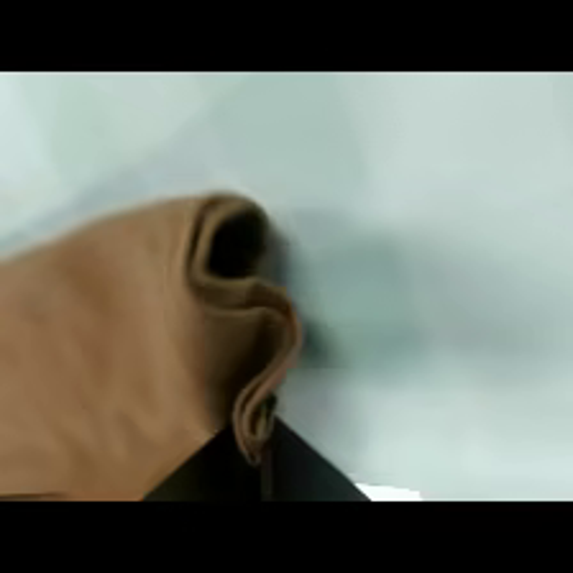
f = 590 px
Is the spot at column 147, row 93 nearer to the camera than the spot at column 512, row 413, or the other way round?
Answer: the spot at column 512, row 413
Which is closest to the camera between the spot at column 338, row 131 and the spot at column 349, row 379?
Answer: the spot at column 338, row 131
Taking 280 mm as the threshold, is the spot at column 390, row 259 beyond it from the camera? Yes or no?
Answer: no
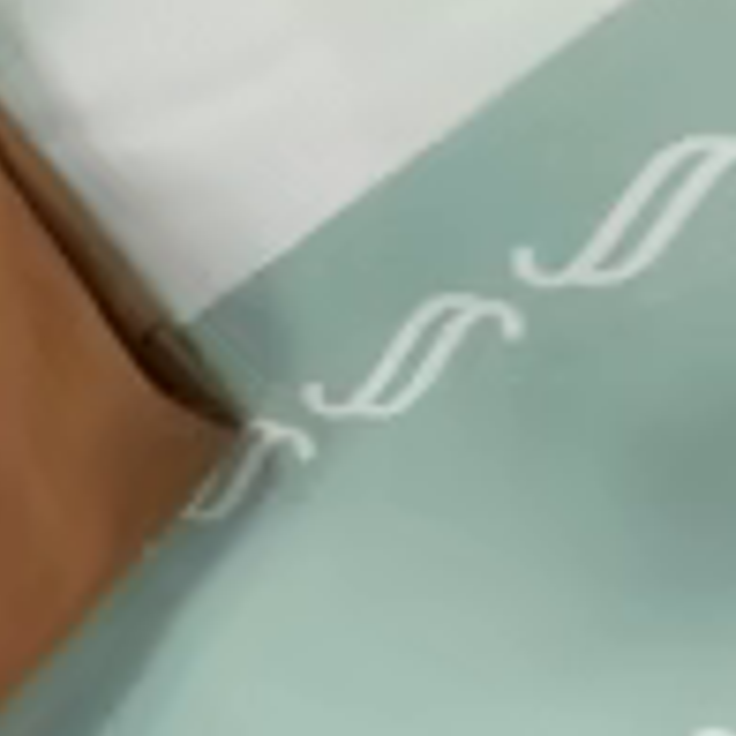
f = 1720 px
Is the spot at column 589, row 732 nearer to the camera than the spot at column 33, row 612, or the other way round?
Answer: the spot at column 589, row 732
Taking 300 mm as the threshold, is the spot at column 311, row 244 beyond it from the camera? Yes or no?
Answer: no
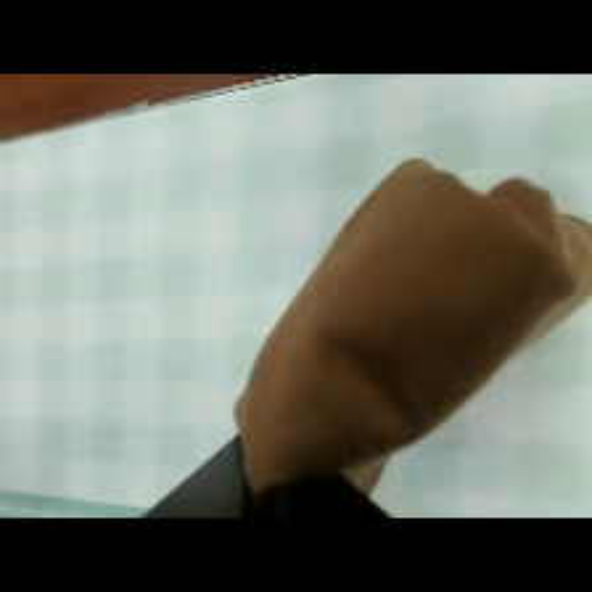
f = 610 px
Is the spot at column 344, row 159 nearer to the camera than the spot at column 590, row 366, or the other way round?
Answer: the spot at column 590, row 366
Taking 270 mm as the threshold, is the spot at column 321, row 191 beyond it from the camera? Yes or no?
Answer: yes
